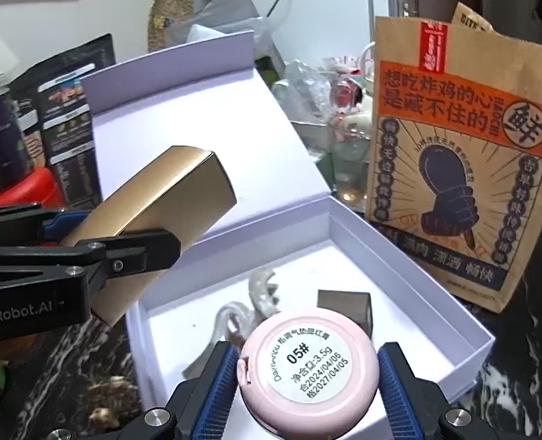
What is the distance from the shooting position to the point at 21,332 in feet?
0.285

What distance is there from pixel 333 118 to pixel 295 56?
2.066 ft

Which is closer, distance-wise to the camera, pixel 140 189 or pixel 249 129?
pixel 140 189

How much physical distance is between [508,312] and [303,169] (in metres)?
0.249

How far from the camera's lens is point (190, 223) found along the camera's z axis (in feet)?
0.573

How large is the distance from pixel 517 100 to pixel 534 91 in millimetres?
14

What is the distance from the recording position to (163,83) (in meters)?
0.402

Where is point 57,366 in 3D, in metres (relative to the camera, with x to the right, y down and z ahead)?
(-0.221, 0.139, 0.282)

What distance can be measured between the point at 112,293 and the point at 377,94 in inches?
8.96

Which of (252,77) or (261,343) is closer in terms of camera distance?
(261,343)

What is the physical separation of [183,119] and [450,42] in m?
0.291

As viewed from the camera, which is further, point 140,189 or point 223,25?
point 223,25

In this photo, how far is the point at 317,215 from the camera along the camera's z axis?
356mm

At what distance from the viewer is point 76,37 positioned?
21.78 inches

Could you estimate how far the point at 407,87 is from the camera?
0.233 meters

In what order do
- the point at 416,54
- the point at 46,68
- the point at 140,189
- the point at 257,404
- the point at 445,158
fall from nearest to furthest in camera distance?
the point at 257,404 < the point at 140,189 < the point at 416,54 < the point at 445,158 < the point at 46,68

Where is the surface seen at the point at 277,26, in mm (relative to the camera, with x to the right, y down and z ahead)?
(5, -557, 894)

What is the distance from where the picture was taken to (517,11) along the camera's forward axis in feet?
6.138

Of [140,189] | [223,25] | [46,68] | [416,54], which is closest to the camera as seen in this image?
[140,189]

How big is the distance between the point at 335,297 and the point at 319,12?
0.870 m

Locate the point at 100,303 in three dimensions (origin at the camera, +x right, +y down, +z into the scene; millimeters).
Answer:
(-86, 39, 156)

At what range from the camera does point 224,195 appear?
0.602 feet

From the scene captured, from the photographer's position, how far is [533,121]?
17.5cm
